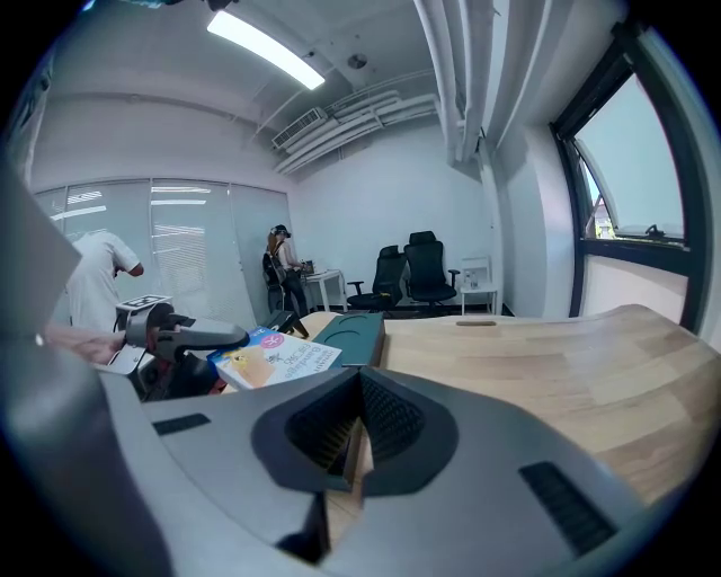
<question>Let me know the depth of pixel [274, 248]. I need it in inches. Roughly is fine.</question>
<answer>85</answer>
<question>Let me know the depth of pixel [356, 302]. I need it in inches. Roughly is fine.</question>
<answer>80</answer>
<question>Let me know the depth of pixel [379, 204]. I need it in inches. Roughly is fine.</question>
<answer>94</answer>
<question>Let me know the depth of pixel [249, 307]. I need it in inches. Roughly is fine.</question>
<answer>91</answer>
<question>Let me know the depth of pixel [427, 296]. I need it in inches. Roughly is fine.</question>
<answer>71</answer>
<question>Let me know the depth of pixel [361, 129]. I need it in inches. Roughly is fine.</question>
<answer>75</answer>
